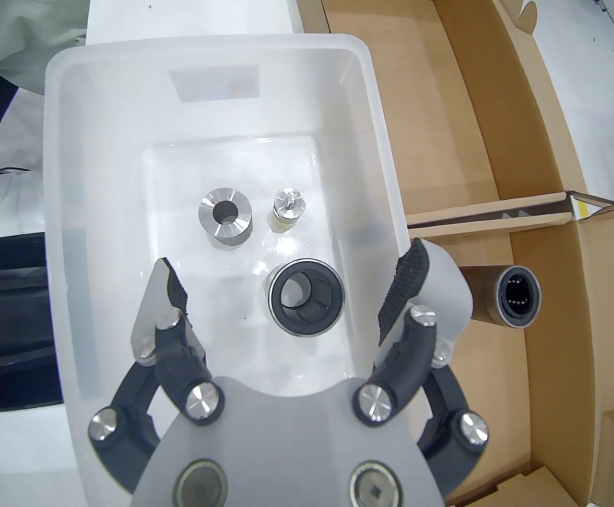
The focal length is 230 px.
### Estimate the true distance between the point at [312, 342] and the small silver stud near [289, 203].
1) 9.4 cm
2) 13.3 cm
2

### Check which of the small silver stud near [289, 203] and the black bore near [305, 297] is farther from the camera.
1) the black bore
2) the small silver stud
1

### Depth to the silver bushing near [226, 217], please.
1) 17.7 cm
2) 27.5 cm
1

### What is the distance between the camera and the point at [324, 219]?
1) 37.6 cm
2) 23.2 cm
2

